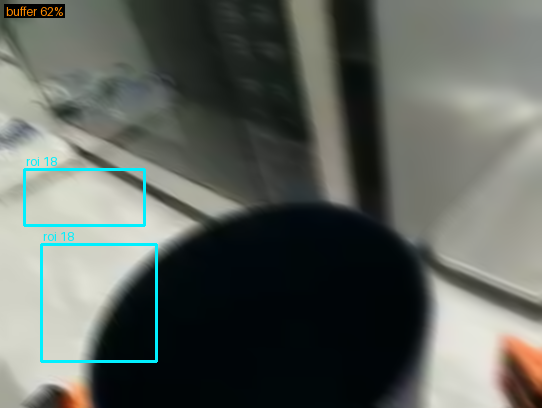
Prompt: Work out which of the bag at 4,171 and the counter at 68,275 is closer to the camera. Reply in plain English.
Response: The counter.

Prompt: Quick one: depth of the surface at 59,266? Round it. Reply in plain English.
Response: Somewhere near 41 cm.

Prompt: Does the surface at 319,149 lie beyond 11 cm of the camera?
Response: Yes

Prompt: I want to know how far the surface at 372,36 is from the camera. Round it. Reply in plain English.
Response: Somewhere near 19 cm.

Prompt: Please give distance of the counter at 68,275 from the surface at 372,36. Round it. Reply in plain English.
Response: ~34 cm

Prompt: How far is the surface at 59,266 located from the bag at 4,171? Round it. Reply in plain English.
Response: It's about 18 cm.

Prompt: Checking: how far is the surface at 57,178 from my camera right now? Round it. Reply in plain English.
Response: Roughly 55 cm from the viewpoint.

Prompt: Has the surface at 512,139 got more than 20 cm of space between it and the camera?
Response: Yes

